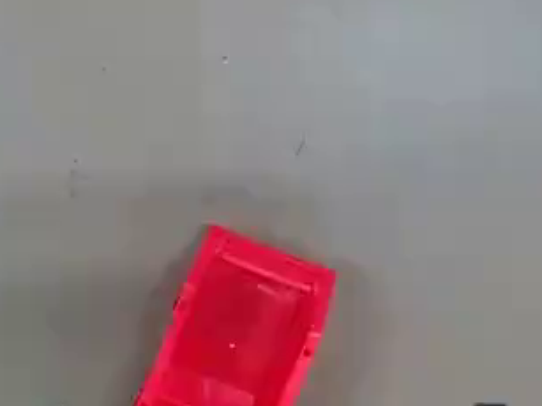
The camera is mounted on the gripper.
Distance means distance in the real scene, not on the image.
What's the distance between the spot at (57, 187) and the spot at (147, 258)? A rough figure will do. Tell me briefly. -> Straight line: 10 centimetres.
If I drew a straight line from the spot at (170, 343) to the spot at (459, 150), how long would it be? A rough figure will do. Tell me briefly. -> Around 29 centimetres, point to point.
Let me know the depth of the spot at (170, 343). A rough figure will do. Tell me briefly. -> Looks like 54 centimetres.
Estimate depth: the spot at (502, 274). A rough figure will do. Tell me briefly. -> Around 59 centimetres.
